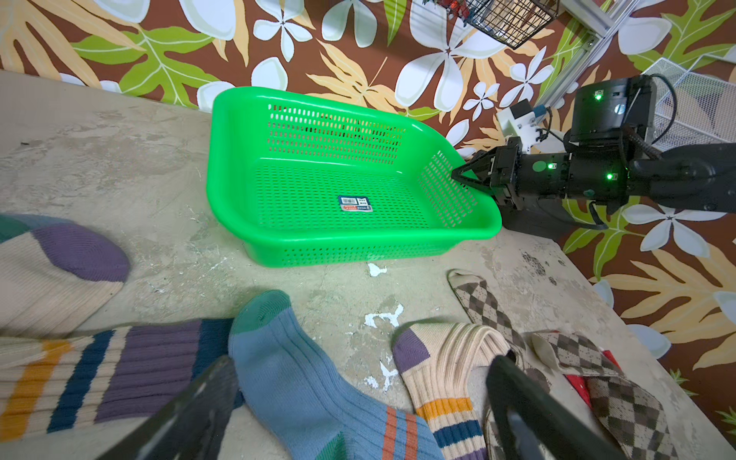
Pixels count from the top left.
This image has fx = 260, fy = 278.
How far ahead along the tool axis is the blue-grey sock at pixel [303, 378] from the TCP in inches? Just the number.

3.4

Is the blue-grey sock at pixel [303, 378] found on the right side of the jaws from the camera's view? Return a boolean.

false

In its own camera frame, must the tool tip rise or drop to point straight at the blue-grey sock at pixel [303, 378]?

down

